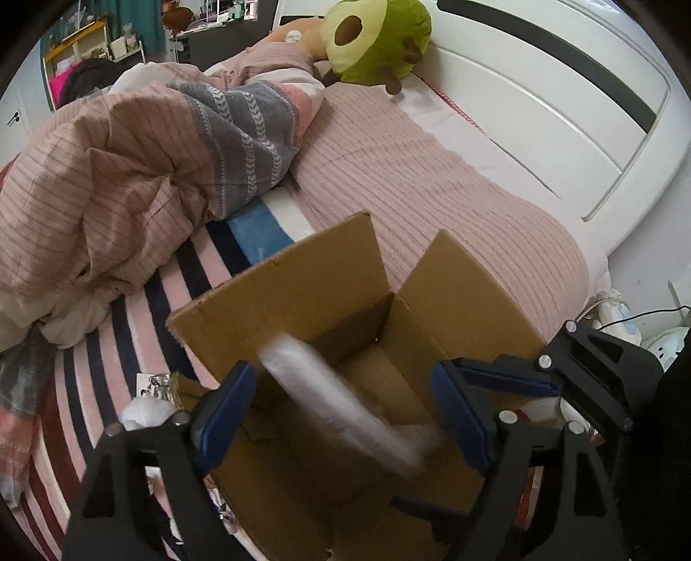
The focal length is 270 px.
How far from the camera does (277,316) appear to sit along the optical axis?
0.542ft

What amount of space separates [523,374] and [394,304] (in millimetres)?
133

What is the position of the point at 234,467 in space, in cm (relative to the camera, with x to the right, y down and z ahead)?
(-5.7, 9.1, 10.6)

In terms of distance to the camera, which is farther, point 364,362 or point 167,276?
point 167,276

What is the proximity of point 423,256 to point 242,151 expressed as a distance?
277 mm

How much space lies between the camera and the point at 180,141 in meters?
0.239

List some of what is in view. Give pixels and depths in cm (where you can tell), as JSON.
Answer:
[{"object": "white headboard", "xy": [539, 108]}, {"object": "crumpled pink striped duvet", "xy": [129, 172]}, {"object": "green avocado plush", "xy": [375, 39]}, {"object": "open brown cardboard box", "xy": [302, 294], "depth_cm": 17.0}]

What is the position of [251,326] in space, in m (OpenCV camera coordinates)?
(-0.057, 0.022, 0.157)

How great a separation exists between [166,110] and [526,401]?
0.429 meters

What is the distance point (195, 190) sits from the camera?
325 mm

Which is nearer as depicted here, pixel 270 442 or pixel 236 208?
pixel 270 442

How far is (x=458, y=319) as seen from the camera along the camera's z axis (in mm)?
171

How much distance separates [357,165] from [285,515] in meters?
0.403

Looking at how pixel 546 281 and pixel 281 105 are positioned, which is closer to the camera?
pixel 546 281

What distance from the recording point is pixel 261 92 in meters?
0.271

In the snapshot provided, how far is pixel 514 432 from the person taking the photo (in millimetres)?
61

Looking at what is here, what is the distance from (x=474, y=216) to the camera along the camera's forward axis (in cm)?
29.8

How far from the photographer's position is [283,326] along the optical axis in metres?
0.170
